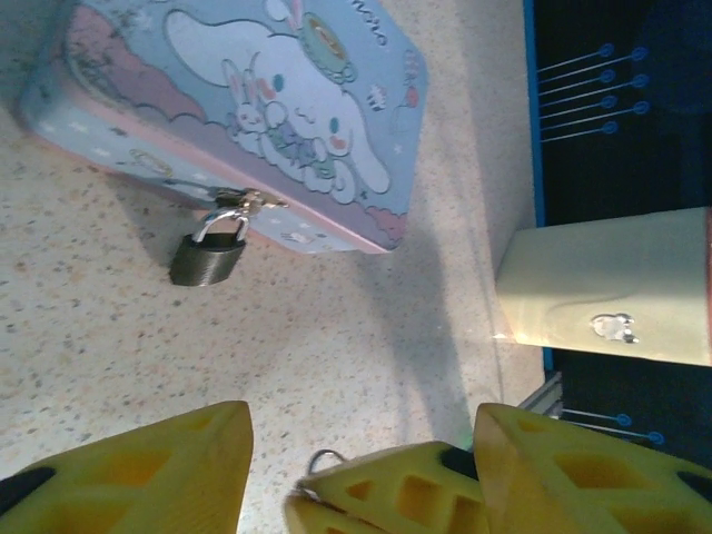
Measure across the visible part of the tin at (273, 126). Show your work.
True size ≈ 19.4 cm
Opposite edges: (23, 126), (422, 126)
Size in pixels = 422 - 23 = 399 px
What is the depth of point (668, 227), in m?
0.432
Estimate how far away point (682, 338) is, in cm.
40.8
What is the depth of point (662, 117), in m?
0.577
